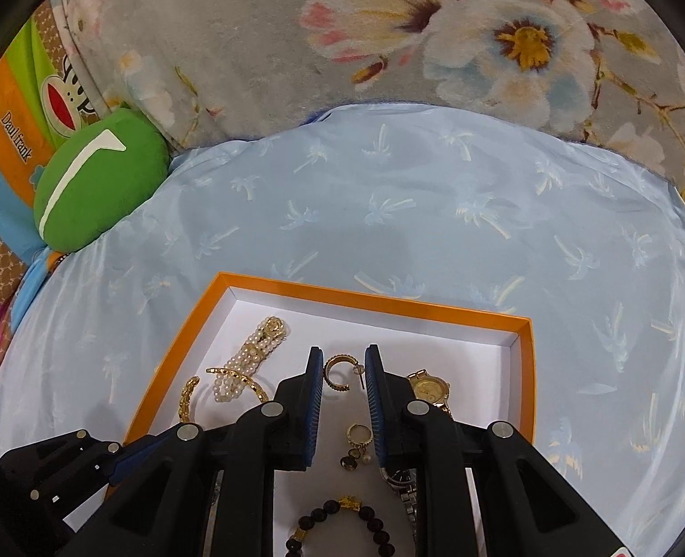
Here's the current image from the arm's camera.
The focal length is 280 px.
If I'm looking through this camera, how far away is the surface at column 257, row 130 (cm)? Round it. The surface at column 257, row 130 sits about 39 centimeters away.
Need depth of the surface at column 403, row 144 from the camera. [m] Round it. That's 0.27 meters.
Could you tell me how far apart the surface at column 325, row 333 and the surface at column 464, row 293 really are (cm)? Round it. Somewhere around 10 centimeters.
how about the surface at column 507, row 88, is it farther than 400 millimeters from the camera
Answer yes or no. no
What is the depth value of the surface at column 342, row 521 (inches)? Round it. About 4 inches from the camera.
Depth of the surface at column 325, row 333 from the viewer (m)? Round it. 0.18 meters from the camera.
